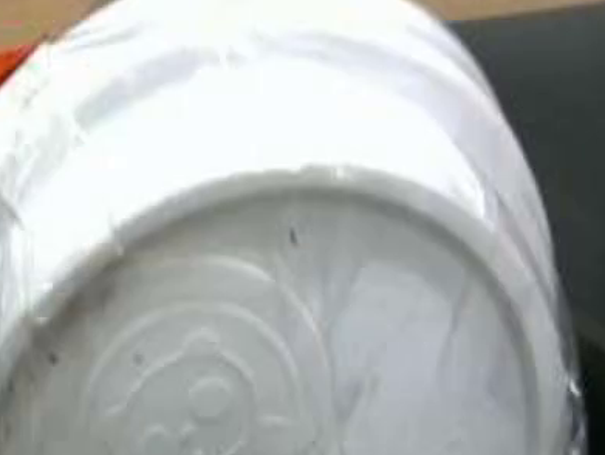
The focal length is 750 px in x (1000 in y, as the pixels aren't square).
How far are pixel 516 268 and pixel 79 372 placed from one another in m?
0.051

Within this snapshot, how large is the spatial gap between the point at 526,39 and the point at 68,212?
259mm

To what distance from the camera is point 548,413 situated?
96 mm

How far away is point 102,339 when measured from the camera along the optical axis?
0.267 ft

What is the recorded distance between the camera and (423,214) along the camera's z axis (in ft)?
0.281

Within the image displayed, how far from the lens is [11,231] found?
0.273 ft

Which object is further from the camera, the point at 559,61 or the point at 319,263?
the point at 559,61

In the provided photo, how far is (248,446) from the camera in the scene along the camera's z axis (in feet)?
0.287

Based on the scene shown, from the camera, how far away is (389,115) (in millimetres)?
90

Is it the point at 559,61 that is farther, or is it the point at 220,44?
the point at 559,61

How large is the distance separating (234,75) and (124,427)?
0.034 meters

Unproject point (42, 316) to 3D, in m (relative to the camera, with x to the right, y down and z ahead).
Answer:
(-0.028, 0.007, 0.079)

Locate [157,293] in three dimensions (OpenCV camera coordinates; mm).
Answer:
(-16, 6, 81)

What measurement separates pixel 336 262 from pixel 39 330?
34 millimetres

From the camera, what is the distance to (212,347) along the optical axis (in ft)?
0.275

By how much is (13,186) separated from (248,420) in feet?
0.114

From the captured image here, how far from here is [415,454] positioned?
0.305 feet

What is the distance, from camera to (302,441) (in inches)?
3.50

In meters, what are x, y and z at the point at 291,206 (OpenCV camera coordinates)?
(-0.001, -0.002, 0.083)
